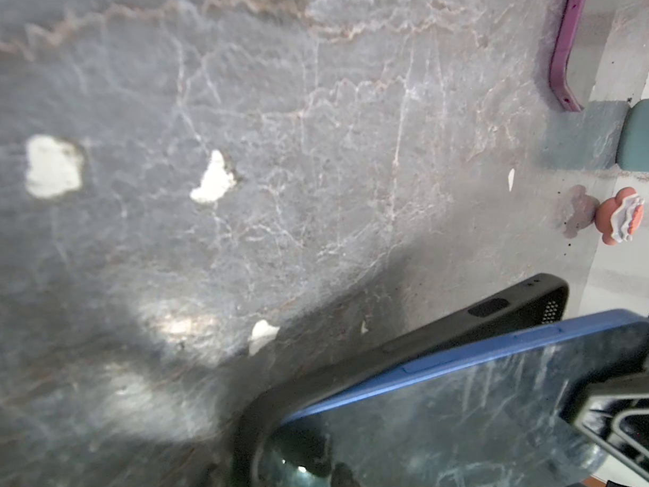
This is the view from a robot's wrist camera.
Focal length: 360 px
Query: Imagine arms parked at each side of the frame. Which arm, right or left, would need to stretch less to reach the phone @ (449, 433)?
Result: Right.
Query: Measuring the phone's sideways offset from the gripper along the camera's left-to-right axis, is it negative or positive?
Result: Positive.
